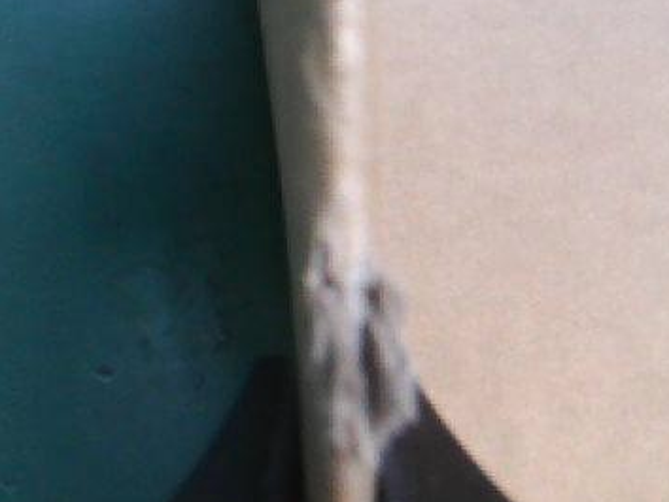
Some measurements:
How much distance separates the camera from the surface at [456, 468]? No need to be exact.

9 centimeters

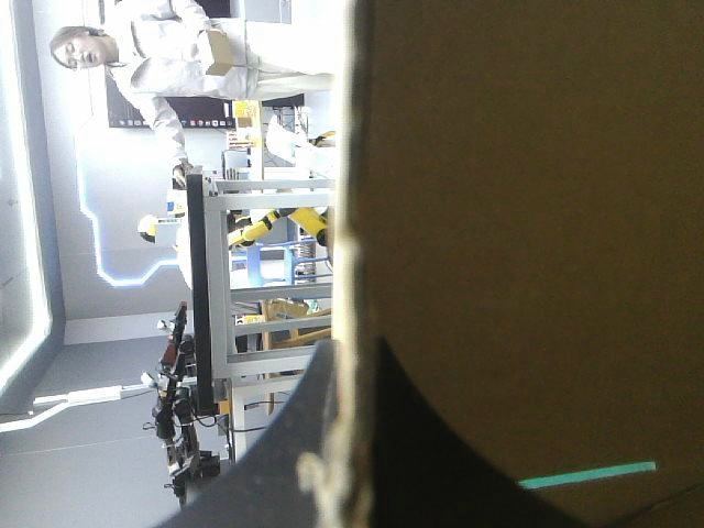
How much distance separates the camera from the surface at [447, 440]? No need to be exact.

8 centimeters

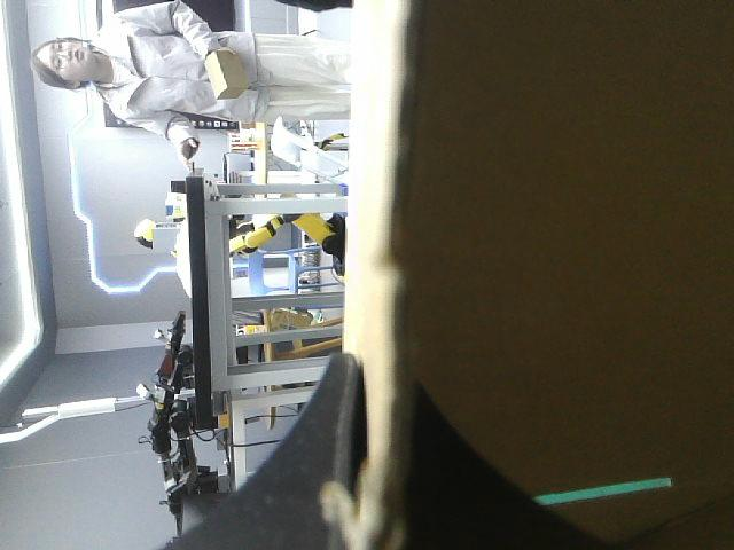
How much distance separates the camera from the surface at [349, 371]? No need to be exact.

11 centimeters

